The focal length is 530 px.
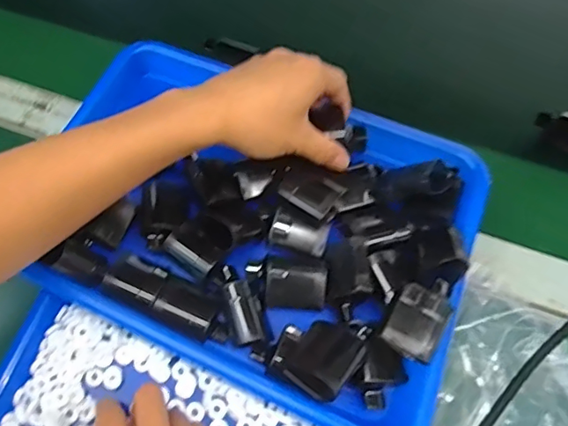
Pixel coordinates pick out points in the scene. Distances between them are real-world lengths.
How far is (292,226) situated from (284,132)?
0.252 feet

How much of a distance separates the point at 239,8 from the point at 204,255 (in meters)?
1.154

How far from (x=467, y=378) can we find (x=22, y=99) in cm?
46.5

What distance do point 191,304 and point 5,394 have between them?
151 millimetres

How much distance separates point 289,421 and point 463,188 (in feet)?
0.739

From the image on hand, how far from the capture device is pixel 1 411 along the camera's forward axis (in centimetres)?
35.0

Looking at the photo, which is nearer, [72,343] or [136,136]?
[136,136]

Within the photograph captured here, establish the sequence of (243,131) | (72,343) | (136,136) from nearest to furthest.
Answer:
(136,136)
(243,131)
(72,343)

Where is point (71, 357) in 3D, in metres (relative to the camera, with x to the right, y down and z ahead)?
(-0.162, 0.111, 0.381)

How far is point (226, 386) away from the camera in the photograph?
390mm

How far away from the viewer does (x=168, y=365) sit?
0.394 meters

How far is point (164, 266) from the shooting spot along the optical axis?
388mm

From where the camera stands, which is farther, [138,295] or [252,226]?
[252,226]

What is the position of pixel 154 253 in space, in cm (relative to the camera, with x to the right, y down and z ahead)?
(-9.9, 3.0, 39.0)

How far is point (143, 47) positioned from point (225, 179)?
0.512 feet

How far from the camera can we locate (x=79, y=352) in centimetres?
38.4

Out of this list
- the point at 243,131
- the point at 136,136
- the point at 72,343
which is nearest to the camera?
the point at 136,136

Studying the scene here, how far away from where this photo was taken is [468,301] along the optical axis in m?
0.451

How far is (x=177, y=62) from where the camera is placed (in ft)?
1.591

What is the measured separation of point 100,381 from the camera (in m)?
0.384

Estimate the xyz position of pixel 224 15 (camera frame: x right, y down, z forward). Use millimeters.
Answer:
(-167, -542, 1413)

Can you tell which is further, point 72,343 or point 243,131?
point 72,343

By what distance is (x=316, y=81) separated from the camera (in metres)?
0.385
